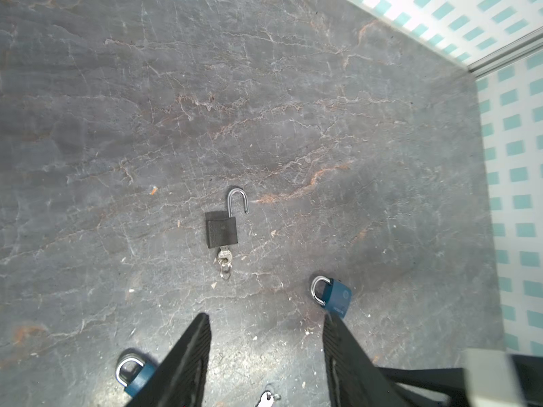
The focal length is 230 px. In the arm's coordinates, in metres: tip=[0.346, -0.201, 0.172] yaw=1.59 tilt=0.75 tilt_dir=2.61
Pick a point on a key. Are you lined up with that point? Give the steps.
Key: pixel (224, 260)
Going straight down, the gripper lands at: (194, 271)
Error right in the picture: about 0.030 m
Error up in the picture: about 0.010 m
Picture right, in the arm's axes = (cos(yaw), sin(yaw)) = (cos(1.59), sin(1.59)) = (-0.019, 1.000)
Picture up, in the arm's axes = (-sin(yaw), cos(yaw)) = (-1.000, -0.019)
Move = error right * picture right + error up * picture up = 0.030 * (-0.019, 1.000) + 0.010 * (-1.000, -0.019) = (-0.011, 0.030) m
New position = tip + move = (0.346, -0.201) + (-0.011, 0.030) = (0.335, -0.171) m
Length of the move = sqrt((-0.011)^2 + 0.030^2) = 0.032 m
Lined up (within 0.02 m)? 0.032 >= 0.02, so no
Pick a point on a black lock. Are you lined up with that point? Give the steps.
Black lock: pixel (221, 231)
Going straight down, the gripper lands at: (194, 271)
Error right in the picture: about 0.024 m
Error up in the picture: about 0.040 m
Picture right, in the arm's axes = (cos(yaw), sin(yaw)) = (cos(1.59), sin(1.59)) = (-0.019, 1.000)
Picture up, in the arm's axes = (-sin(yaw), cos(yaw)) = (-1.000, -0.019)
Move = error right * picture right + error up * picture up = 0.024 * (-0.019, 1.000) + 0.040 * (-1.000, -0.019) = (-0.040, 0.023) m
New position = tip + move = (0.346, -0.201) + (-0.040, 0.023) = (0.306, -0.178) m
Length of the move = sqrt((-0.040)^2 + 0.023^2) = 0.046 m
Lined up (within 0.02 m)? 0.046 >= 0.02, so no
